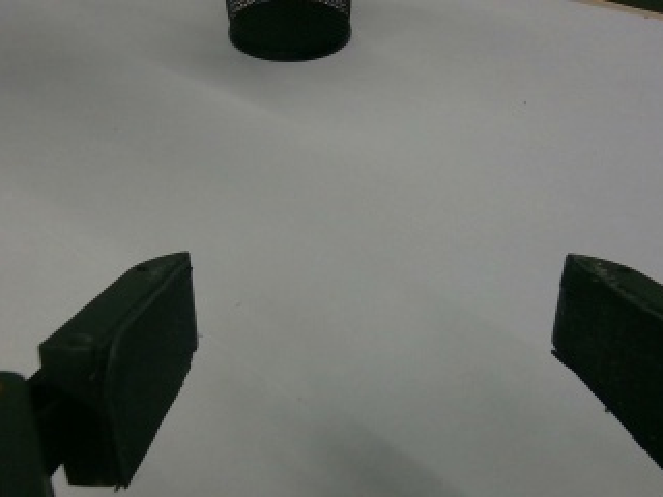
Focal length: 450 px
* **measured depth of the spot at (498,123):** 9.6 inches.
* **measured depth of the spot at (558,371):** 5.9 inches.
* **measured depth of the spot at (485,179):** 8.4 inches.
